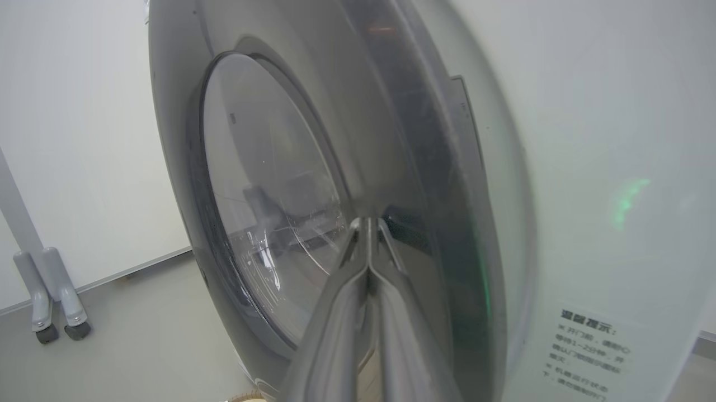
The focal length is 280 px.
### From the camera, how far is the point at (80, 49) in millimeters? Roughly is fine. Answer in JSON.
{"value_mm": 705}

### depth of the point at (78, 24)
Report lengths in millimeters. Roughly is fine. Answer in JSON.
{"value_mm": 698}

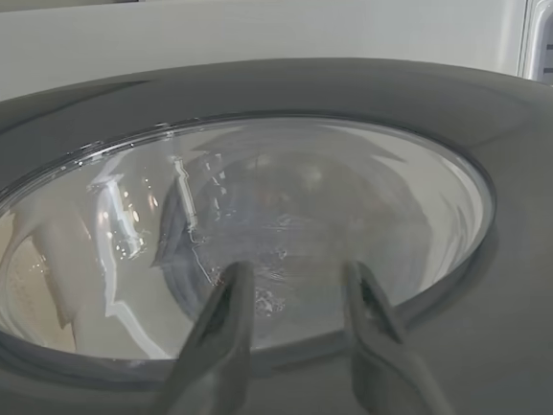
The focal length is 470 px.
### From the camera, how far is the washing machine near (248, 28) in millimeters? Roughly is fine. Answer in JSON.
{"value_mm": 432}

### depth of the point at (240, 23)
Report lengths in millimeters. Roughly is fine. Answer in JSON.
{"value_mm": 431}

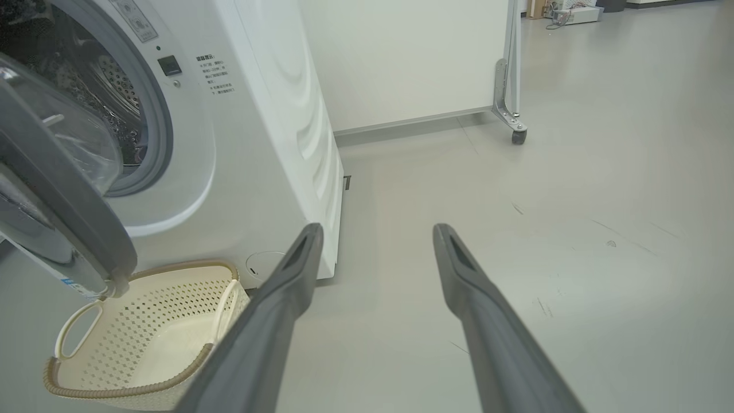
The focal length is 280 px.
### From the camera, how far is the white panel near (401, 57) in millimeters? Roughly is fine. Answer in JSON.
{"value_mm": 854}

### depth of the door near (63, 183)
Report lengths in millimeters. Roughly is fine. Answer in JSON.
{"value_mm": 222}

